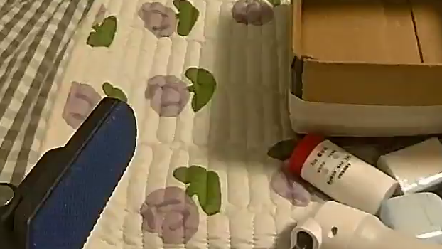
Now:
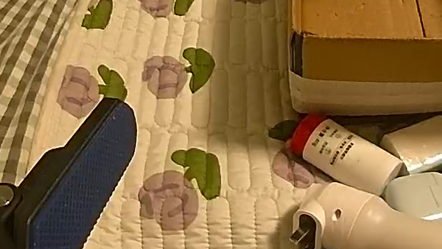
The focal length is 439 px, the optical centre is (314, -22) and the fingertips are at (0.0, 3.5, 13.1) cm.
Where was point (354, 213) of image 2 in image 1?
[349, 230]
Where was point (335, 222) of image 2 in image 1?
[332, 239]
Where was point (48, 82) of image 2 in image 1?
[54, 97]
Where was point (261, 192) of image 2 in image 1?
[260, 209]
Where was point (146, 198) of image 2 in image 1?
[148, 213]
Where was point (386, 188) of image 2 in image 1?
[381, 207]
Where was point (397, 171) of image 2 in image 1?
[392, 190]
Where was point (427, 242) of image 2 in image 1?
out of view
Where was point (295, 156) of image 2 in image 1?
[294, 175]
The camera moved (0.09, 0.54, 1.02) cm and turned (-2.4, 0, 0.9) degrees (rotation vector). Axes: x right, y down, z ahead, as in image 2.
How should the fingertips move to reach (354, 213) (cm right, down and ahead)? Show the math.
In image 1: (349, 230)
Lens distortion: too large to triangulate
Estimated depth: about 22.2 cm
Right of the camera: about 2.2 cm
Down from the camera: about 13.2 cm
Offset = (right, down, depth) - fingertips = (2.2, 13.2, 22.2) - (0.0, 3.5, 13.1) = (2.2, 9.7, 9.1) cm
Would the fingertips close on that exact spot? no
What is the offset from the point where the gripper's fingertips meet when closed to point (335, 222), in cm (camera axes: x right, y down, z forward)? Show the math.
In image 1: (332, 239)
Lens distortion: too large to triangulate
Estimated depth: about 22.0 cm
Right of the camera: about 1.2 cm
Down from the camera: about 13.7 cm
Offset = (right, down, depth) - fingertips = (1.2, 13.7, 22.0) - (0.0, 3.5, 13.1) = (1.2, 10.2, 8.9) cm
Would the fingertips close on that exact spot? no
